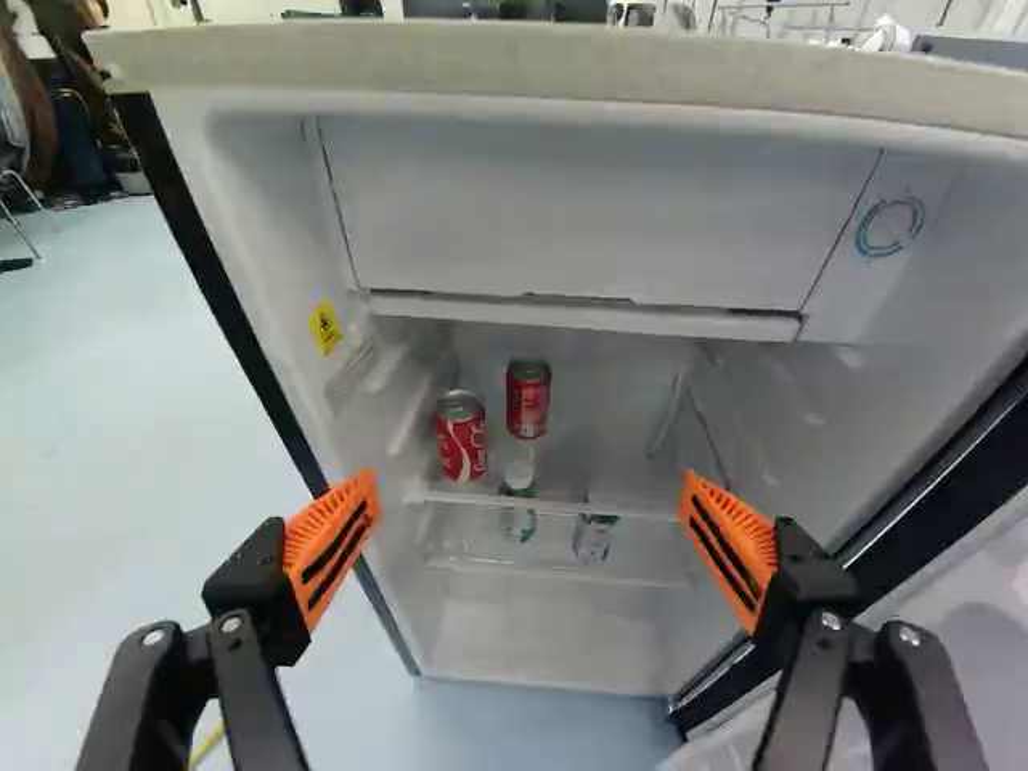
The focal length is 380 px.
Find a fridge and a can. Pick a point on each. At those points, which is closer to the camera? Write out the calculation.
Fridge: pixel (750, 244), depth ≈ 25.5 cm
Can: pixel (458, 410), depth ≈ 42.6 cm
Compare the depths: 25.5 < 42.6
Closer: fridge
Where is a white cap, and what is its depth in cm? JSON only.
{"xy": [519, 474], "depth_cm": 52.9}
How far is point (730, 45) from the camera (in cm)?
13.1
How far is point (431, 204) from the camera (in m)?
0.248
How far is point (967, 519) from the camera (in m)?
0.223
